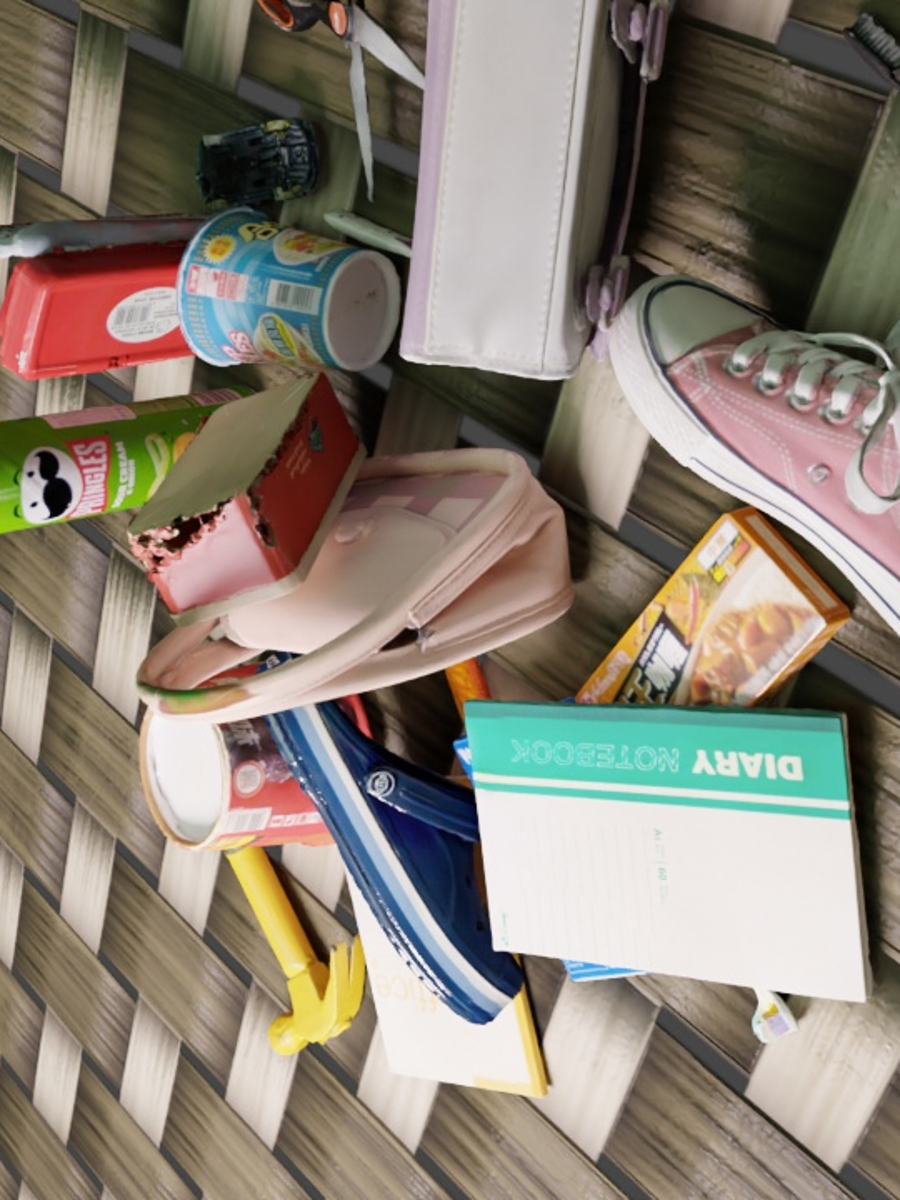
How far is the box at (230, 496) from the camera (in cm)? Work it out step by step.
Opposite edges: (335, 394), (170, 611)
Real size across the view ≈ 15.3 cm
Size in the image = √((335 - 170)² + (611 - 394)²) = 273 px
Focal length ≈ 1530 px
Distance = focal length · real size / size in the image = 1530 · 15.3 / 273 = 85.7 cm
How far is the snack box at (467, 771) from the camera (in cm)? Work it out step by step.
Opposite edges: (561, 699), (631, 976)
Real size across the view ≈ 16.0 cm
Size in the image = √((631 - 561)² + (976 - 699)²) = 286 px
Distance = focal length · real size / size in the image = 1530 · 16.0 / 286 = 85.6 cm
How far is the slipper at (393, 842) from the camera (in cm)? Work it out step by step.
Opposite edges: (320, 701), (497, 1019)
Real size across the view ≈ 22.0 cm
Size in the image = √((497 - 320)² + (1019 - 701)²) = 364 px
Distance = focal length · real size / size in the image = 1530 · 22.0 / 364 = 92.5 cm
